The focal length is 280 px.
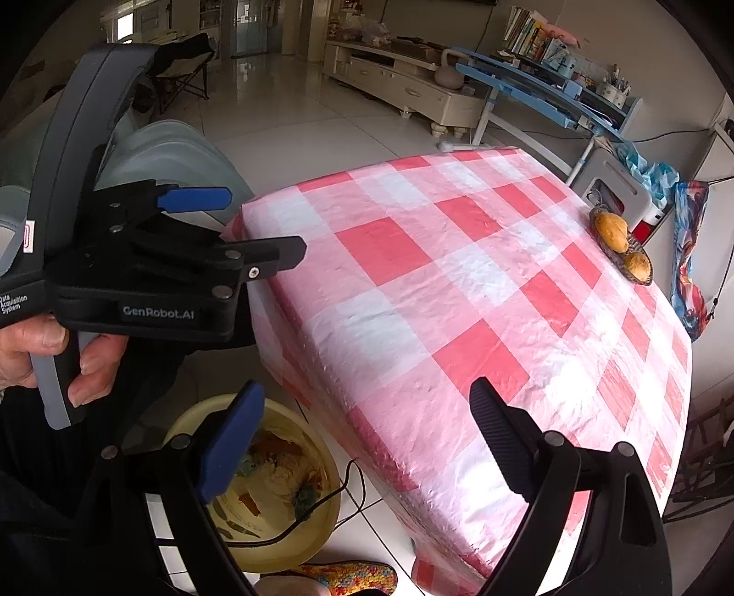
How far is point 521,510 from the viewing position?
118 mm

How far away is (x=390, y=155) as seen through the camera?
3.831ft

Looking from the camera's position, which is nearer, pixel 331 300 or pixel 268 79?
pixel 331 300

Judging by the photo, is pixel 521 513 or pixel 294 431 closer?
pixel 521 513

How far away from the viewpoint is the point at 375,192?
0.24m

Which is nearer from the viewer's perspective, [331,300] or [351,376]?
[351,376]

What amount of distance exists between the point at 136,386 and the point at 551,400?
33.8cm

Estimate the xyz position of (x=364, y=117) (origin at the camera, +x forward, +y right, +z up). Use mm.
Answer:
(1419, -11, 1150)

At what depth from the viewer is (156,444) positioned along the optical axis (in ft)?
1.40

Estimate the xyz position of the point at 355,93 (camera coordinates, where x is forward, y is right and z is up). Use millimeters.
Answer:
(1715, -81, 1650)

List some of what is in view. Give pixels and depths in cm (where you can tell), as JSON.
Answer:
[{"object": "fruit basket", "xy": [626, 257]}, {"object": "desk", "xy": [459, 298], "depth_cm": 19.5}, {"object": "trash", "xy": [280, 477], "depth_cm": 39.0}, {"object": "yellow bin", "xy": [330, 518], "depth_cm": 24.2}]

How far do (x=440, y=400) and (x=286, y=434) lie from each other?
344 millimetres

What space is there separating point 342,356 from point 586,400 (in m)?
0.19

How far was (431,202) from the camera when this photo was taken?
0.831 ft

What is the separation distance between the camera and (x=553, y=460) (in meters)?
0.06

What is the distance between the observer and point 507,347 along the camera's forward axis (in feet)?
0.59

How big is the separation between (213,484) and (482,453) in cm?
13.9

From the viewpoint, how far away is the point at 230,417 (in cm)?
8.0
